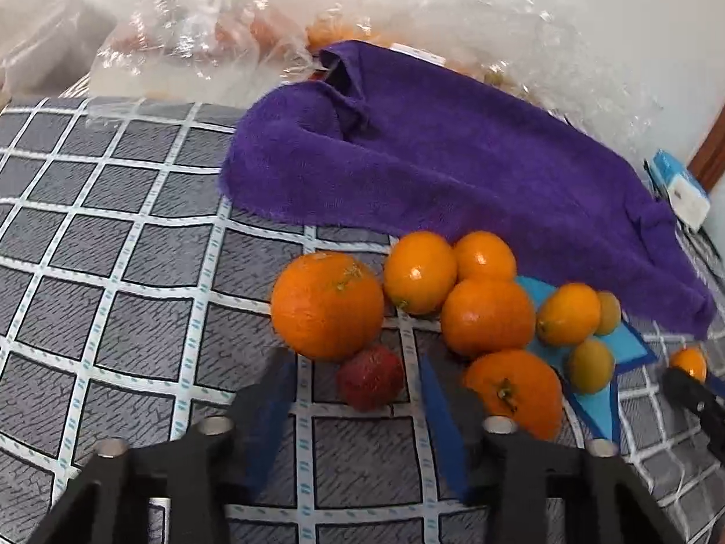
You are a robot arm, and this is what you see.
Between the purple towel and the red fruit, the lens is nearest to the red fruit.
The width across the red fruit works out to 2.4 cm.
